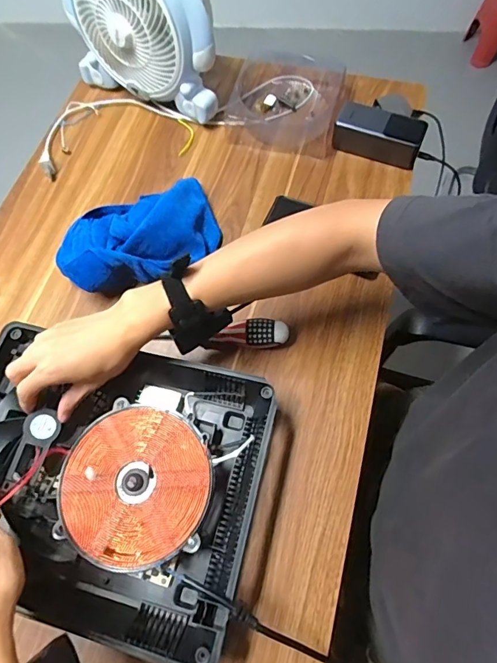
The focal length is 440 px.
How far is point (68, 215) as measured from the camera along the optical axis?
2.156 ft

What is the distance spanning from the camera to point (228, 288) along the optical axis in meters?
0.425

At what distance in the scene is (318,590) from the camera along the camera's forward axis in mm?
460

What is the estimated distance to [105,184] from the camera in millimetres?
683

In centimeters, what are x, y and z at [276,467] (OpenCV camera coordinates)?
(3.3, 15.6, 51.0)

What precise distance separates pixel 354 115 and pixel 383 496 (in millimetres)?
532

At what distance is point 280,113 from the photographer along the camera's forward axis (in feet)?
2.336

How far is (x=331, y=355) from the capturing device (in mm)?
552

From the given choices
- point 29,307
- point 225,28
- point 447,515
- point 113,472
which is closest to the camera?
point 447,515

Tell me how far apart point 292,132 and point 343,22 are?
147.1 centimetres

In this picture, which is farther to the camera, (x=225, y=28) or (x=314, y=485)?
(x=225, y=28)

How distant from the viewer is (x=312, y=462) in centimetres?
50.9

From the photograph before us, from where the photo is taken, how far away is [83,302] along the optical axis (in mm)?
596

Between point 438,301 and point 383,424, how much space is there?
0.332 m

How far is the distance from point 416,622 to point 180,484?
240mm

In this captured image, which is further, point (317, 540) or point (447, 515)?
point (317, 540)

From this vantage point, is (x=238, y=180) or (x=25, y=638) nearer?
(x=25, y=638)

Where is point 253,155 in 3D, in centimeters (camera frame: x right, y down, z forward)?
(0.7, -27.7, 68.4)

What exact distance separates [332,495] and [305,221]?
29.9cm

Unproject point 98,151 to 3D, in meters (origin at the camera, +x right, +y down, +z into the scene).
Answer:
(-0.242, -0.292, 0.708)

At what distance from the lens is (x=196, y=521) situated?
443 millimetres

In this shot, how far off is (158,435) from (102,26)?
601 mm

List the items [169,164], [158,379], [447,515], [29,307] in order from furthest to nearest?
1. [169,164]
2. [29,307]
3. [158,379]
4. [447,515]
